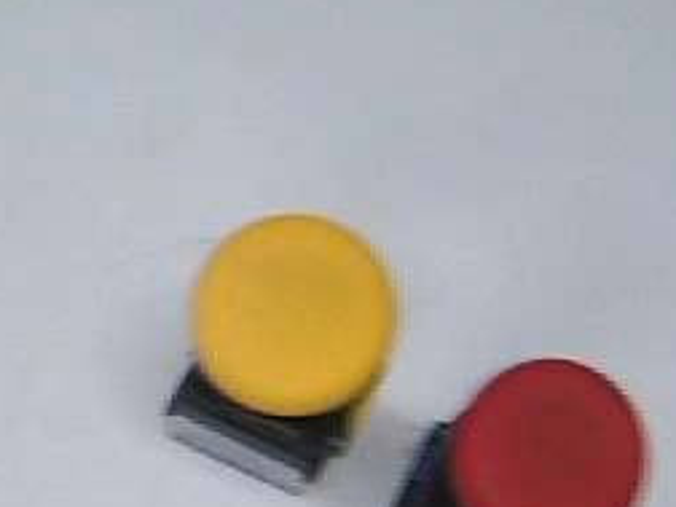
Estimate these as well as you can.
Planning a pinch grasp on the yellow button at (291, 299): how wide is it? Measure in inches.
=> Approximately 1.4 in
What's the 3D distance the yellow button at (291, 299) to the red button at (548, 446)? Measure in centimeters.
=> Approximately 5.5 cm
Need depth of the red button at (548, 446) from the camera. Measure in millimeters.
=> Approximately 245 mm
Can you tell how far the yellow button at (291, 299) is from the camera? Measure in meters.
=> Approximately 0.240 m
